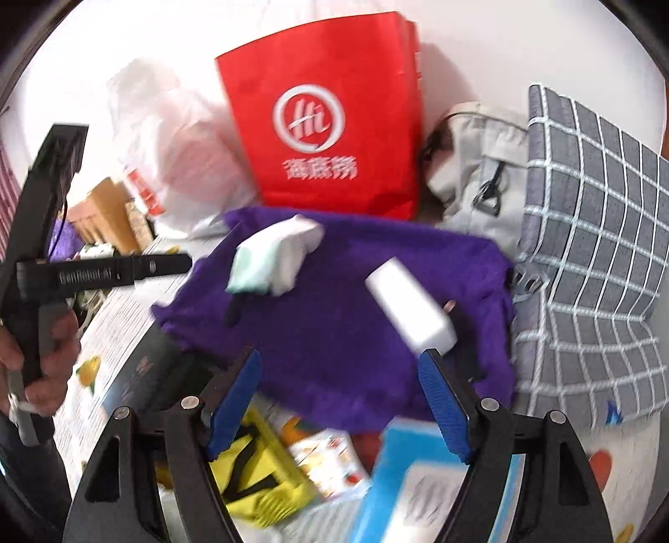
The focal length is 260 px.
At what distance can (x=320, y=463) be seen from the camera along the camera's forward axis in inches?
6.52

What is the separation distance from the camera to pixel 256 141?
291 millimetres

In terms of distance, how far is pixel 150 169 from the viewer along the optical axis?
258 millimetres

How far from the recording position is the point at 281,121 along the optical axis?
0.26 m

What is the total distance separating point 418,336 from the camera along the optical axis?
6.83 inches

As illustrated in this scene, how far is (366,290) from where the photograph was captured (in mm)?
270

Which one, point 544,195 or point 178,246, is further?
point 178,246

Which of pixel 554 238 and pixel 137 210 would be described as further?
pixel 137 210

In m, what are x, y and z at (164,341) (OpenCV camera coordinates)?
(-0.158, 0.051, 0.188)

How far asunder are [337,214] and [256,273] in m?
0.12

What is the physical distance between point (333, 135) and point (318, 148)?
0.03 metres

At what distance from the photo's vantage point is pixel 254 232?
34.5cm

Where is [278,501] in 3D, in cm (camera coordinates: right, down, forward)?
(-4.2, 15.0, 12.6)

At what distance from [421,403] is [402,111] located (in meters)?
0.27

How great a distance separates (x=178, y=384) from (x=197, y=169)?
291mm

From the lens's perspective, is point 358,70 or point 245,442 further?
point 358,70

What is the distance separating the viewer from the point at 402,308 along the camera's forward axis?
0.620ft

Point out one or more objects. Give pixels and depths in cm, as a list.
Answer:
- grey bag (477, 175): 24.3 cm
- towel (335, 334): 24.1 cm
